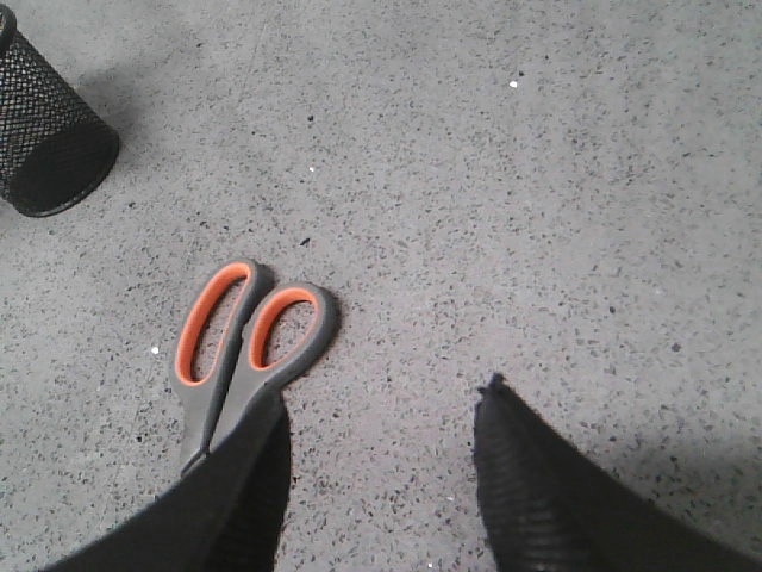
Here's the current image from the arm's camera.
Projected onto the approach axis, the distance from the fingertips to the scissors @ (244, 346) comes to 5.8 inches.
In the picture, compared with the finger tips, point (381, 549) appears lower.
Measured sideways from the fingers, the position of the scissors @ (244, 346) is 2.5 inches left.
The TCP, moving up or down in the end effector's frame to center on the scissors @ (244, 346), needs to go 2.2 inches down.
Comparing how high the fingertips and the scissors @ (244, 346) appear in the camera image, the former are lower.
